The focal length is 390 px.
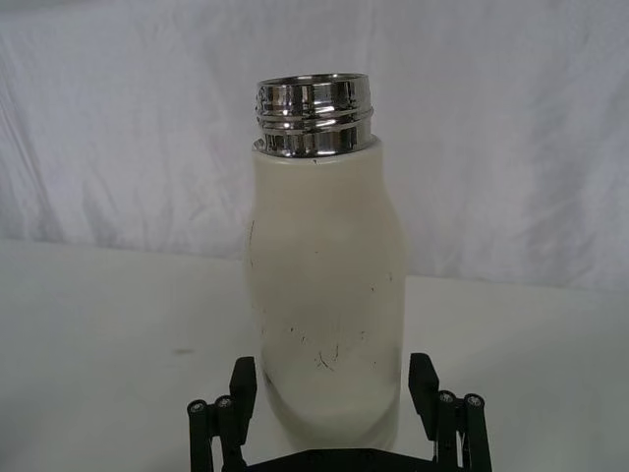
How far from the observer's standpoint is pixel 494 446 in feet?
0.817

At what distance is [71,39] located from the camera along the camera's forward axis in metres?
0.492

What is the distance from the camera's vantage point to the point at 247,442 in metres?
0.263

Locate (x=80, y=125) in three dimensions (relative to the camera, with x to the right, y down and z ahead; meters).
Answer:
(-0.339, -0.167, 0.547)

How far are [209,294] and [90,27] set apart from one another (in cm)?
36.7

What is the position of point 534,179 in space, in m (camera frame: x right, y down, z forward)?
(0.236, -0.068, 0.419)

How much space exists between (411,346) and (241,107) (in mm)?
334

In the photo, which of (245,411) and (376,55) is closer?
(245,411)

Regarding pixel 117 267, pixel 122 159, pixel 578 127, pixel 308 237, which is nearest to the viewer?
pixel 308 237

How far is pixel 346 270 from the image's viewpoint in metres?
0.135

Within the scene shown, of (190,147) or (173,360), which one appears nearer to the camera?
(173,360)

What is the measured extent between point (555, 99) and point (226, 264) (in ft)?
1.323

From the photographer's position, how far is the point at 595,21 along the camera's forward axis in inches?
13.64

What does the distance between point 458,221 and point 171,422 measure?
364 millimetres

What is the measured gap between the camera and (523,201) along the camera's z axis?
0.432m

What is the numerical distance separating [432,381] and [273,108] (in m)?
0.121

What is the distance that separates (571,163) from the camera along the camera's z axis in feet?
1.324

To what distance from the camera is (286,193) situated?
0.404ft

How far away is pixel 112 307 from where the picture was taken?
16.53 inches

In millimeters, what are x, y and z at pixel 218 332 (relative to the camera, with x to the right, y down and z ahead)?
(-95, 87, 369)

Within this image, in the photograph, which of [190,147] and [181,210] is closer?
[190,147]

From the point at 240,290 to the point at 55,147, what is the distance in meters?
0.392

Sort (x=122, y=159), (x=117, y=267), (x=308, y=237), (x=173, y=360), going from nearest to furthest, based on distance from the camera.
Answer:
(x=308, y=237), (x=173, y=360), (x=117, y=267), (x=122, y=159)
